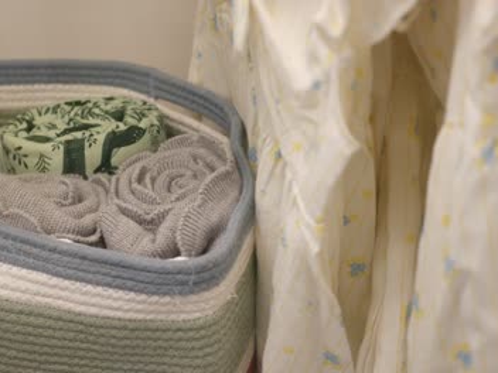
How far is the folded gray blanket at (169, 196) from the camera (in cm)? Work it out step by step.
Endpoints: (106, 197), (239, 197)
Physical size ≈ 15.9 cm
Apparent size = 239 - 106 = 133 px
Focal length ≈ 670 px
Depth = focal length × physical size / apparent size = 670 × 15.9 / 133 = 80.1 cm
